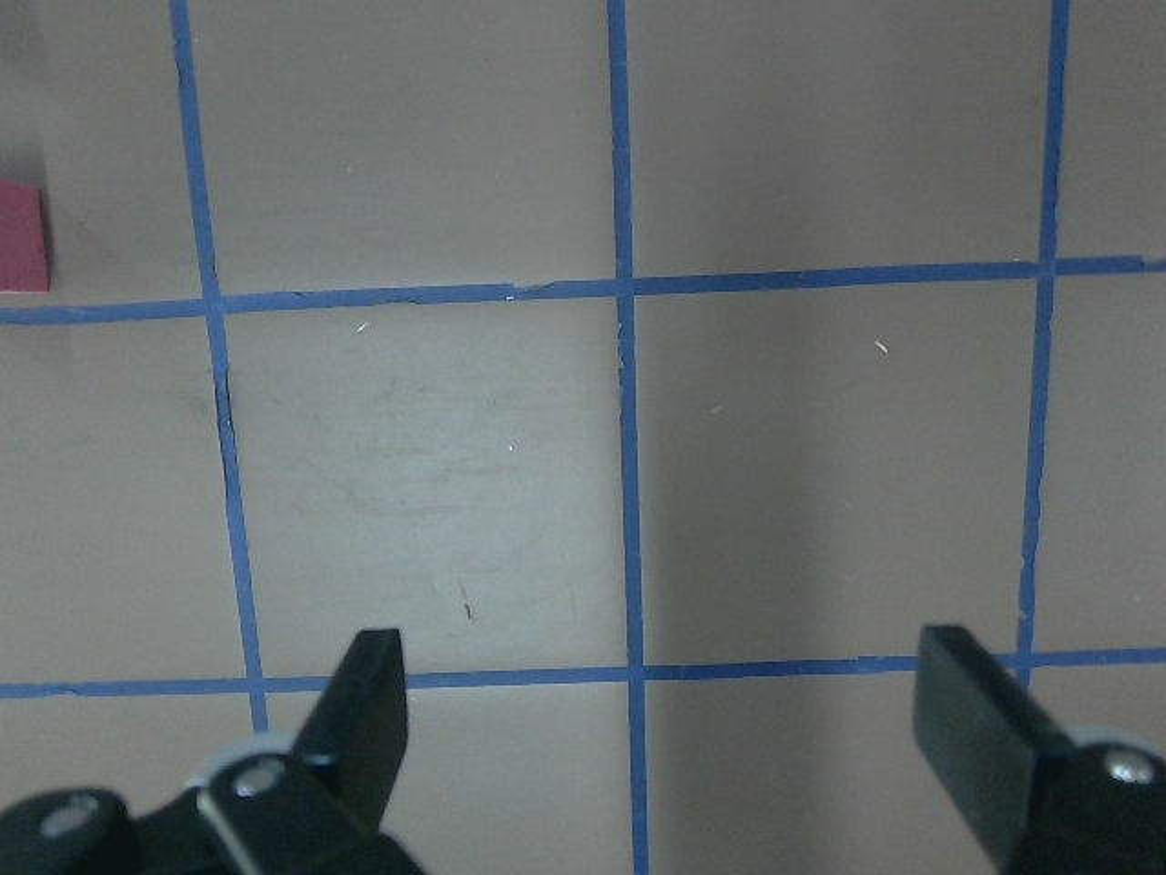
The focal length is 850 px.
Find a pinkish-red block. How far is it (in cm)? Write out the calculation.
Position in the image: (22, 223)
Endpoints: (24, 186), (24, 290)
Apparent size = 290 − 186 = 104 px
Physical size ≈ 5.8 cm
Depth = focal length × physical size ÷ apparent size = 850 × 5.8 ÷ 104 = 47.4 cm
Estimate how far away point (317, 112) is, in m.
0.474
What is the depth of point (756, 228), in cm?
48.1
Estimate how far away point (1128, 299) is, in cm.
48.4
